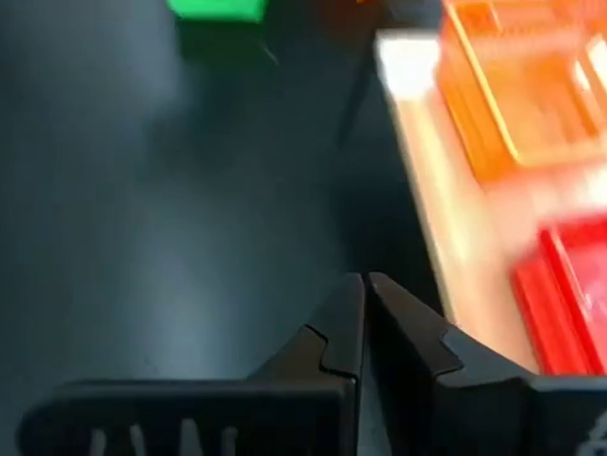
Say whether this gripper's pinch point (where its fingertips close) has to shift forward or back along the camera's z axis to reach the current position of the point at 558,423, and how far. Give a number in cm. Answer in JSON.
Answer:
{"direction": "back", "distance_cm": 7.5}

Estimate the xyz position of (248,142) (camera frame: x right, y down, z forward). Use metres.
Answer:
(-0.054, -0.085, 0.412)

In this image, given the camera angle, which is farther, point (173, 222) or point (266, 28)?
point (266, 28)

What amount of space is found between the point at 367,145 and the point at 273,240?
14.0 cm

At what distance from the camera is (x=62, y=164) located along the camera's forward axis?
39.3 cm

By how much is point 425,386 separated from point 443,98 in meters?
0.249

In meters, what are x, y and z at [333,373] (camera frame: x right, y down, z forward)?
(0.004, 0.021, 0.059)

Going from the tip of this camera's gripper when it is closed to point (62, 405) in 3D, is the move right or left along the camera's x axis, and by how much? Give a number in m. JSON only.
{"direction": "left", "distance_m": 0.039}

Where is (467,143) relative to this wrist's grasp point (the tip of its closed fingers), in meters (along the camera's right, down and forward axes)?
(0.085, -0.071, 0.144)

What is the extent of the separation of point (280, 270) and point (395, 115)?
173 millimetres

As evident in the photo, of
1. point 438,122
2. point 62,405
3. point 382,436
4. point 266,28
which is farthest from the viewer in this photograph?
point 266,28

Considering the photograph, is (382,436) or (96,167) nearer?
(382,436)

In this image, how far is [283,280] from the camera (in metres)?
0.373

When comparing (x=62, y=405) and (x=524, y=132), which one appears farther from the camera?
(x=524, y=132)

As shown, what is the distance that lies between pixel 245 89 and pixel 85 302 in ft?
0.827

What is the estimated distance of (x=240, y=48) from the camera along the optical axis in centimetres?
44.7

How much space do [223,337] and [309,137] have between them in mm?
210

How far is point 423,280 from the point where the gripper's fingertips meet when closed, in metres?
0.291

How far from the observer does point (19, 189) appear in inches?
15.07

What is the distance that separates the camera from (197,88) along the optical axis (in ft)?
1.403

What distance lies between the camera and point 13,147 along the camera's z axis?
15.52 inches

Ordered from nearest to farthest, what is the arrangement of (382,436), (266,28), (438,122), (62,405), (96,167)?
(62,405) → (438,122) → (382,436) → (96,167) → (266,28)

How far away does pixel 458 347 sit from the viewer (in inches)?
2.55

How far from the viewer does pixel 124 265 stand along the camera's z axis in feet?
1.207

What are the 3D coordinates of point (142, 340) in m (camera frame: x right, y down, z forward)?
(-0.133, 0.093, 0.351)

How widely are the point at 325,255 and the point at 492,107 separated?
20.8 cm

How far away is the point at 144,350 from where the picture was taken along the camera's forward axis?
1.142ft
